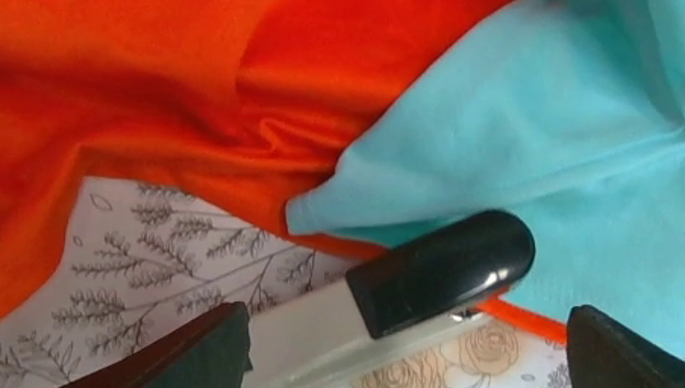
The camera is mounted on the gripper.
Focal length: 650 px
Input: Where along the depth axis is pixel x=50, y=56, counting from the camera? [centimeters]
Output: It's 24.1 cm away.
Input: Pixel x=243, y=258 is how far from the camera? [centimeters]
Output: Looks like 27.0 cm.
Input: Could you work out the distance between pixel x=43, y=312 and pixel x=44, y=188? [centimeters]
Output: Just about 4.9 cm.
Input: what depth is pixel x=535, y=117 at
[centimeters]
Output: I'd say 23.8 cm.
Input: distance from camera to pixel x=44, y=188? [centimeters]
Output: 23.9 cm.
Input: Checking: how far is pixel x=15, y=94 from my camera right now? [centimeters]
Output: Close to 26.3 cm.
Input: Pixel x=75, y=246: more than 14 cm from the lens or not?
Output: Yes.
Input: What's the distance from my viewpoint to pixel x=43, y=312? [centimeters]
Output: The depth is 25.3 cm.
